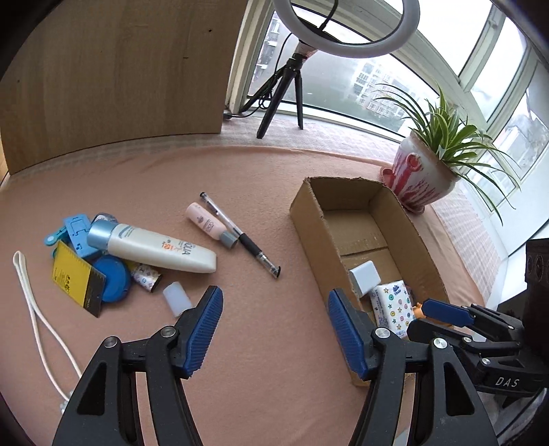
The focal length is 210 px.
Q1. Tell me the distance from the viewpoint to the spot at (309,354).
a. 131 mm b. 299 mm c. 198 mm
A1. c

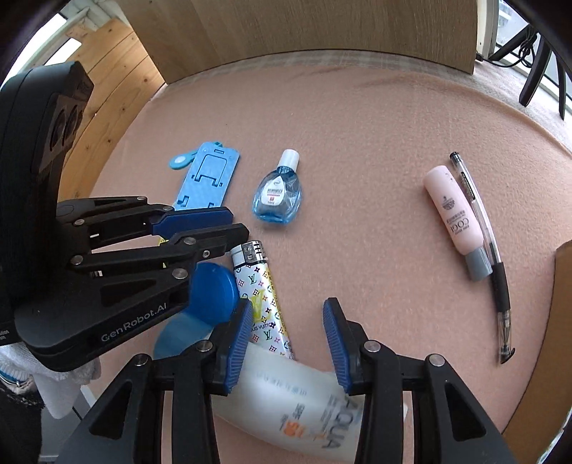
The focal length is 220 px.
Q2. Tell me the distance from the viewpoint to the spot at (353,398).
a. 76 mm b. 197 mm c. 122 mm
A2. a

